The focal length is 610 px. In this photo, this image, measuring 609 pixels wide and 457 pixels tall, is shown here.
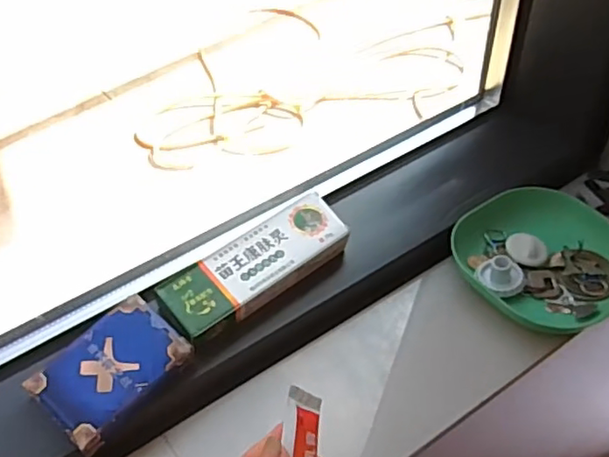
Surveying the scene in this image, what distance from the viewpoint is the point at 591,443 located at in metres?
1.38

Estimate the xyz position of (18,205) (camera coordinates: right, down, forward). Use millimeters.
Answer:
(-1197, -96, 2497)

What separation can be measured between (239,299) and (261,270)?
0.091ft

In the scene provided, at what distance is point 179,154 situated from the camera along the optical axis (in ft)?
8.78

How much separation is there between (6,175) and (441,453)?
2155 mm

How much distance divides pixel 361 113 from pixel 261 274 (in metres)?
2.24

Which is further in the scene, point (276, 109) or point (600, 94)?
point (276, 109)

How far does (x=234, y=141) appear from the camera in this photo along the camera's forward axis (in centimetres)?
269.7

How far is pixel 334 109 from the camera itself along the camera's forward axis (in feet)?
8.84

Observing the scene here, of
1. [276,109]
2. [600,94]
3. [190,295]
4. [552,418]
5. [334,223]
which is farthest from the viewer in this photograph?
[276,109]

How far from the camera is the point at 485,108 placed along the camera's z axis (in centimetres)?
58.6

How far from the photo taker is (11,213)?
2.49 m

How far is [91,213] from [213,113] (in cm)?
75.6

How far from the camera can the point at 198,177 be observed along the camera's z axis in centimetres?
251.8

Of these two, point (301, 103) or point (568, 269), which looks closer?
point (568, 269)

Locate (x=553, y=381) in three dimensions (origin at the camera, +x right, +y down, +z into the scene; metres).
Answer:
(0.588, 0.364, 1.452)

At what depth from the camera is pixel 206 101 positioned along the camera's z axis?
287.9 cm

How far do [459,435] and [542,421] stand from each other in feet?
0.64

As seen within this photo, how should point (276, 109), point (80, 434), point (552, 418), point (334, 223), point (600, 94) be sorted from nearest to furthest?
point (80, 434) → point (334, 223) → point (600, 94) → point (552, 418) → point (276, 109)

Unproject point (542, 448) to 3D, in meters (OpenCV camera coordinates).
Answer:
(0.562, 0.524, 1.442)

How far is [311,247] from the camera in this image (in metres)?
0.44

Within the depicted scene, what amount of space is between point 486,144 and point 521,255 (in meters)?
0.14

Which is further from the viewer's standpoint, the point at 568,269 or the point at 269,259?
the point at 568,269
